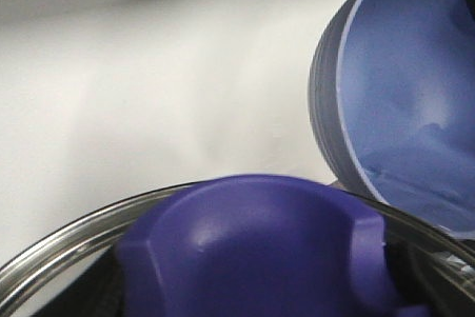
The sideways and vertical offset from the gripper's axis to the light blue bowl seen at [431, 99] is 11.1 cm to the right and 2.9 cm down.
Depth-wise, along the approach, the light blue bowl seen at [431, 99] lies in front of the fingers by 22.2 cm.
